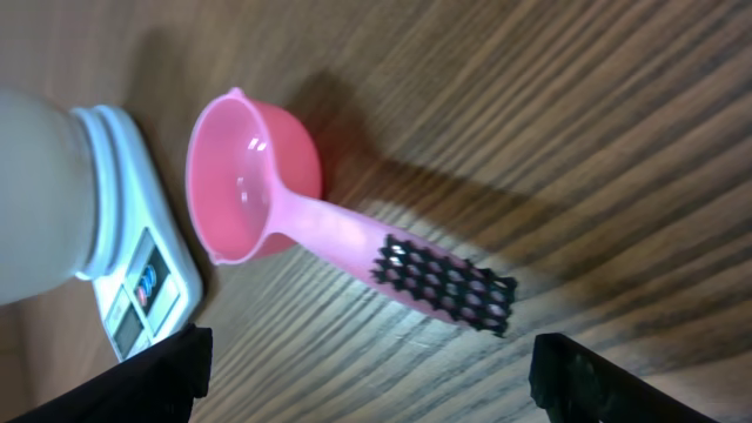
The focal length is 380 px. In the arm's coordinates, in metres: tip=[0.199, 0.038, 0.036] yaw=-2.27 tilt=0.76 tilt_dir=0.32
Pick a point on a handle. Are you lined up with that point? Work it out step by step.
Handle: pixel (455, 291)
Where the gripper would land if lowered straight down: (461, 304)
Error right in the picture: about 0.012 m
Error up in the picture: about 0.013 m
Picture right, in the arm's axes = (cos(yaw), sin(yaw)) = (cos(-2.27), sin(-2.27)) = (-0.644, -0.765)
Picture up, in the arm's axes = (-sin(yaw), cos(yaw)) = (0.765, -0.644)
Move = error right * picture right + error up * picture up = 0.012 * (-0.644, -0.765) + 0.013 * (0.765, -0.644) = (0.002, -0.018) m
Goal = tip + move = (0.199, 0.038) + (0.002, -0.018) = (0.201, 0.020) m
Length of the move = sqrt(0.002^2 + (-0.018)^2) = 0.018 m
Lined up (within 0.02 m)? 0.018 < 0.02, so yes
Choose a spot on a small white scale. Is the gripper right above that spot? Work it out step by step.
Small white scale: pixel (139, 269)
Where the gripper would land if lowered straight down: (461, 304)
Error right in the picture: about -0.241 m
Error up in the picture: about -0.018 m (as if seen from straight overhead; perspective puts the point's pixel above the landing spot)
Picture right, in the arm's axes = (cos(yaw), sin(yaw)) = (cos(-2.27), sin(-2.27)) = (-0.644, -0.765)
Picture up, in the arm's axes = (-sin(yaw), cos(yaw)) = (0.765, -0.644)
Move = error right * picture right + error up * picture up = -0.241 * (-0.644, -0.765) + (-0.018) * (0.765, -0.644) = (0.141, 0.196) m
Goal = tip + move = (0.199, 0.038) + (0.141, 0.196) = (0.340, 0.234) m
Length of the move = sqrt(0.141^2 + 0.196^2) = 0.241 m
Lined up (within 0.02 m)? 0.241 >= 0.02, so no
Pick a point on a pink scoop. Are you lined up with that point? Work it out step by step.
Pink scoop: pixel (254, 213)
Where the gripper would land if lowered straight down: (461, 304)
Error right in the picture: about -0.105 m
Error up in the picture: about 0.028 m
Picture right, in the arm's axes = (cos(yaw), sin(yaw)) = (cos(-2.27), sin(-2.27)) = (-0.644, -0.765)
Picture up, in the arm's axes = (-sin(yaw), cos(yaw)) = (0.765, -0.644)
Move = error right * picture right + error up * picture up = -0.105 * (-0.644, -0.765) + 0.028 * (0.765, -0.644) = (0.089, 0.062) m
Goal = tip + move = (0.199, 0.038) + (0.089, 0.062) = (0.288, 0.100) m
Length of the move = sqrt(0.089^2 + 0.062^2) = 0.108 m
Lined up (within 0.02 m)? 0.108 >= 0.02, so no
